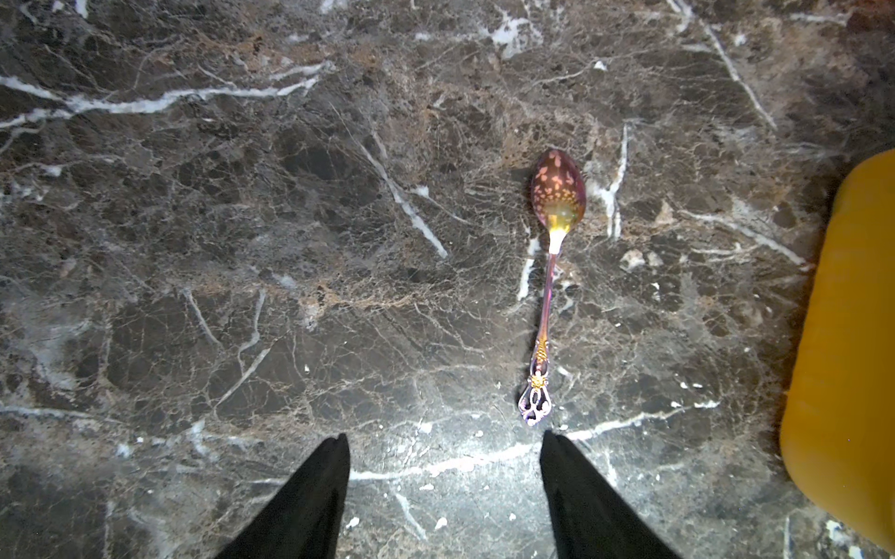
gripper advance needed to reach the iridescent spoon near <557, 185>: 5.2 in
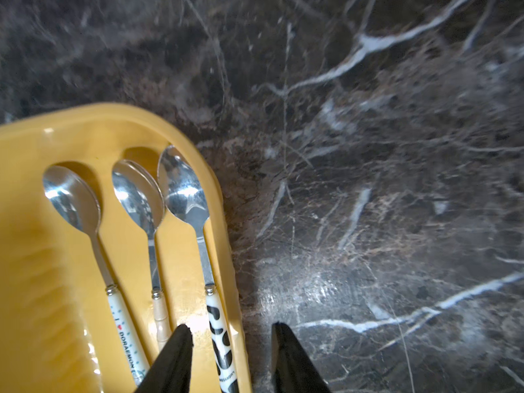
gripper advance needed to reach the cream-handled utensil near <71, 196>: 3.1 in
